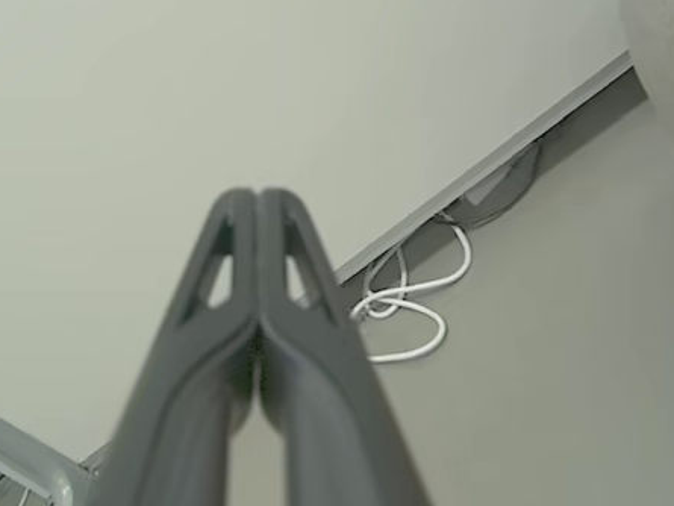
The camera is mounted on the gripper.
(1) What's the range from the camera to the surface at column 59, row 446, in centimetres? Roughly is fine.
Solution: 103 centimetres
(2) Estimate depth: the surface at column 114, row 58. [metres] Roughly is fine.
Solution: 0.71 metres
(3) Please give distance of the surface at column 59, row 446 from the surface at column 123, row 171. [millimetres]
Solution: 458 millimetres
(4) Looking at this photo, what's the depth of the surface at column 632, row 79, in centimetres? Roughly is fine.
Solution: 88 centimetres
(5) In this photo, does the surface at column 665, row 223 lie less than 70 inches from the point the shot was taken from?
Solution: yes
